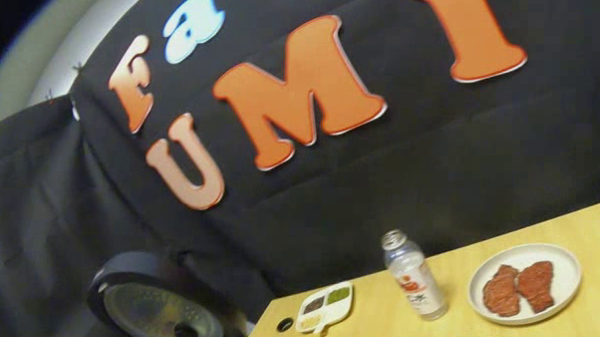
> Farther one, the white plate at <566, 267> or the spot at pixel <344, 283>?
spot at pixel <344, 283>
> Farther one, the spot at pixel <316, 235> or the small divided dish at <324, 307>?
spot at pixel <316, 235>
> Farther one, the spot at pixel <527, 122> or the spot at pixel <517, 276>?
spot at pixel <527, 122>
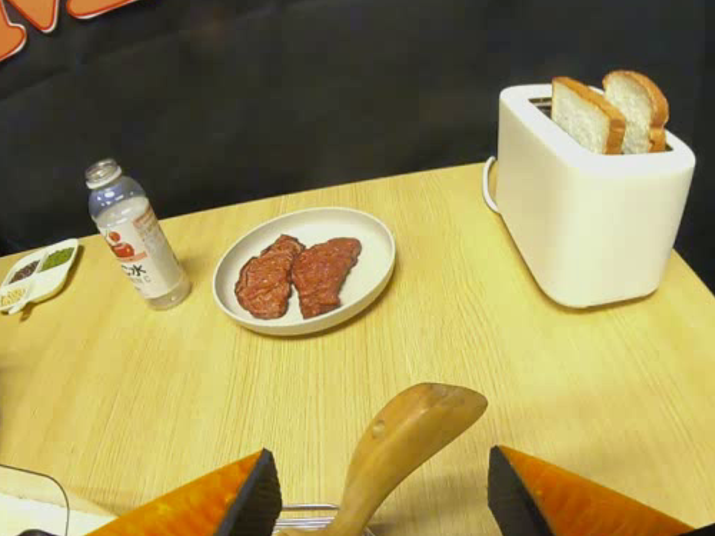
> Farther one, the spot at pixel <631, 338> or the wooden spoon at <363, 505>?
spot at pixel <631, 338>
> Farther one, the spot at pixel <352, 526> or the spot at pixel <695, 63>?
spot at pixel <695, 63>
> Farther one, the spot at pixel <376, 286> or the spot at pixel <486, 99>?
spot at pixel <486, 99>
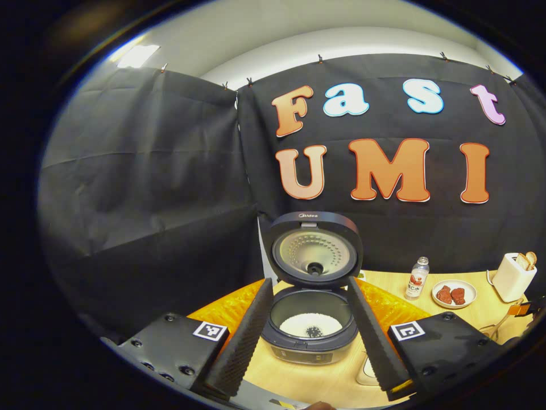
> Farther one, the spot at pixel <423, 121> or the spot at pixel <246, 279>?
spot at pixel <246, 279>
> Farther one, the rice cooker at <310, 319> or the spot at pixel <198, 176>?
spot at pixel <198, 176>
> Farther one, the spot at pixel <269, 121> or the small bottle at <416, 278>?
spot at pixel <269, 121>
